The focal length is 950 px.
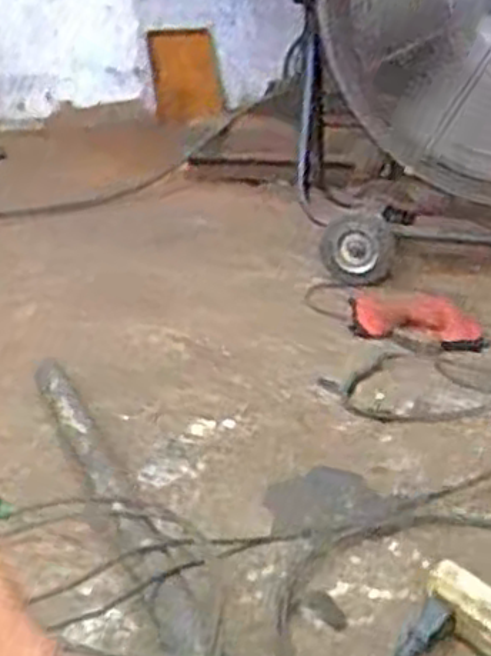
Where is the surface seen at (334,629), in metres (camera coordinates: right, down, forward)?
(0.067, 0.225, 0.713)

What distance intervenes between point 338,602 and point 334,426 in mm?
320

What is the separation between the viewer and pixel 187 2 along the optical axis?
280.5 centimetres

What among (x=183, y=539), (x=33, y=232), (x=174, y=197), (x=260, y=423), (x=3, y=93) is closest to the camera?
(x=183, y=539)

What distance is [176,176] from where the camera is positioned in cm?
224.8

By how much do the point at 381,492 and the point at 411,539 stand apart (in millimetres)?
93

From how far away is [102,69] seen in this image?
267.1cm

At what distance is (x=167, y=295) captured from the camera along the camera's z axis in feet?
5.07

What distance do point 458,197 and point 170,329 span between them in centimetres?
54.9

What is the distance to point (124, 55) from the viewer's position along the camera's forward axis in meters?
2.76

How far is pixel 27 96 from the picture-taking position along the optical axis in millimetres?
2588

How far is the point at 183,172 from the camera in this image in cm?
225.8

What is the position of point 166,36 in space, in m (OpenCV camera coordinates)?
(-0.223, -0.831, 2.728)

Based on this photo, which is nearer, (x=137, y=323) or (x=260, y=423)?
(x=260, y=423)

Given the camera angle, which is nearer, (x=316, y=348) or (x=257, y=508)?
(x=257, y=508)

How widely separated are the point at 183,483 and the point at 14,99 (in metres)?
1.87

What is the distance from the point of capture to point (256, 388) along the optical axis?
1.14m

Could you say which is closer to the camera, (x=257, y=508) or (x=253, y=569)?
(x=253, y=569)

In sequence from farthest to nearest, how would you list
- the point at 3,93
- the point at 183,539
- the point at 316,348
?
the point at 3,93 → the point at 316,348 → the point at 183,539

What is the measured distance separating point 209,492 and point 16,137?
1839mm

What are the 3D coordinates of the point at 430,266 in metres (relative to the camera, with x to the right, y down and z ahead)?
(0.310, -0.103, 1.573)

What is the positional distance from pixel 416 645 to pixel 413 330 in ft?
2.07

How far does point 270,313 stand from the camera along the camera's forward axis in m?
1.44
